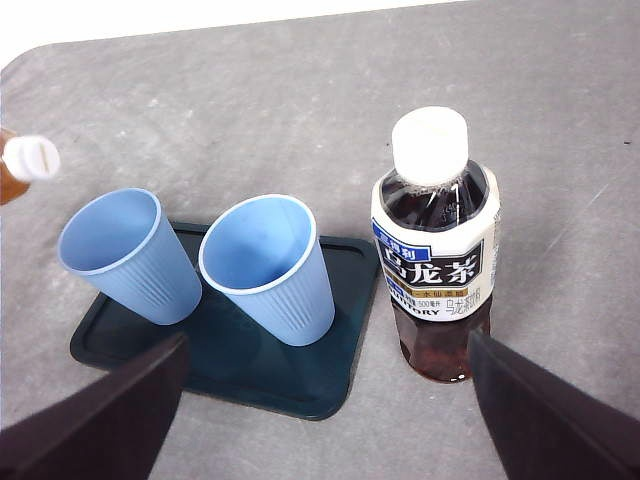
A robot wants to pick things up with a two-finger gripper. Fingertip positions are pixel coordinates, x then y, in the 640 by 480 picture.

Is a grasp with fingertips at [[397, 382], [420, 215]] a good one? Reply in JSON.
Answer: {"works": false, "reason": "finger_hits_object"}

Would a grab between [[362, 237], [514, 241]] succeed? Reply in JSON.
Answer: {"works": false, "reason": "misses"}

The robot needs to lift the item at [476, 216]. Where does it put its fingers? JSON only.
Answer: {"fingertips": [[365, 198], [511, 193]]}

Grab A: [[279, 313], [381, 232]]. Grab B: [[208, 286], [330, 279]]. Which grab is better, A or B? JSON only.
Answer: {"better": "B", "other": "finger_hits_object"}

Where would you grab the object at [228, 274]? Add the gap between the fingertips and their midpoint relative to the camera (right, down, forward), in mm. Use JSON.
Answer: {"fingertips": [[224, 310], [319, 226]], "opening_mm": 90, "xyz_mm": [-38, 20, 320]}

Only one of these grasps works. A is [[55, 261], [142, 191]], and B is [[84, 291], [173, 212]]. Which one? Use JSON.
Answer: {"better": "B", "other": "slips"}

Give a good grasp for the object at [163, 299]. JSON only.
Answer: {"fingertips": [[82, 288], [174, 212]]}

